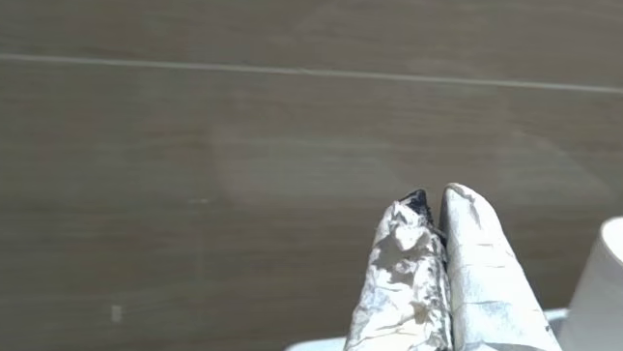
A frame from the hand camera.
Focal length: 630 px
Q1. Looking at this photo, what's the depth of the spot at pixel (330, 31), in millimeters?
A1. Close to 386 millimeters.

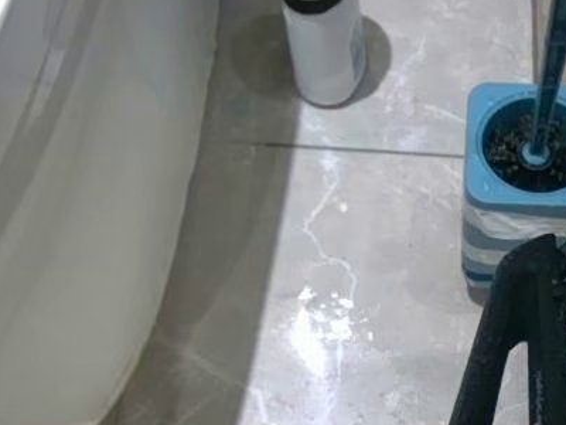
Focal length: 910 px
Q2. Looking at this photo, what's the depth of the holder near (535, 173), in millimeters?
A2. Close to 627 millimeters.

